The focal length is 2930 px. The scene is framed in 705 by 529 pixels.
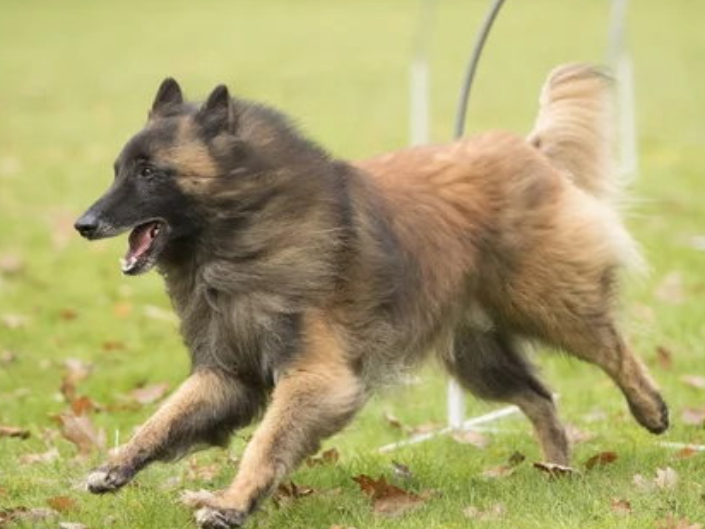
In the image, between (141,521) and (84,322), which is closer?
(141,521)

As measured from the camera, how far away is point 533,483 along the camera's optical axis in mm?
11490

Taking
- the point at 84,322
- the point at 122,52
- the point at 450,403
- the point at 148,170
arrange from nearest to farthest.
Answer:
1. the point at 148,170
2. the point at 450,403
3. the point at 84,322
4. the point at 122,52

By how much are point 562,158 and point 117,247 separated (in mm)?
10115

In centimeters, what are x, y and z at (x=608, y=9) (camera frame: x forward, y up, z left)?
(6567, 572, -574)

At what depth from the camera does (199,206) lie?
10.5 metres

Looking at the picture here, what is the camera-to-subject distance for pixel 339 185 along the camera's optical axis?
1101 cm

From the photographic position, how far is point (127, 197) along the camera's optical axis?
10.3 metres

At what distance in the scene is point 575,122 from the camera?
13.1 m

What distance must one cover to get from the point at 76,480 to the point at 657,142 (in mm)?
22330

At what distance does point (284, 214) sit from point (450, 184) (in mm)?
1354

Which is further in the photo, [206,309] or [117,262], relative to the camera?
[117,262]

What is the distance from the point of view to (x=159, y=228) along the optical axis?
10437mm

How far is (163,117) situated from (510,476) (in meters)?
2.22

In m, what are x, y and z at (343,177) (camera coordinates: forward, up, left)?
(11.12, 0.33, 0.04)

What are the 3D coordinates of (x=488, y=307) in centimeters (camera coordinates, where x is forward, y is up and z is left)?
(1207, -18, -56)

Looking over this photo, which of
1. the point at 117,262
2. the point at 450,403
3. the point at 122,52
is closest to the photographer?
the point at 450,403

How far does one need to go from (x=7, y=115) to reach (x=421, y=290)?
27850mm

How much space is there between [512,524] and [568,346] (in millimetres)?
2250

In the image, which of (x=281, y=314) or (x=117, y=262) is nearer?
(x=281, y=314)

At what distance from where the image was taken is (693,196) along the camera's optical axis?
2634 cm

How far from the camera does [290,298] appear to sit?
34.6 ft

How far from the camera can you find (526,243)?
11.9m
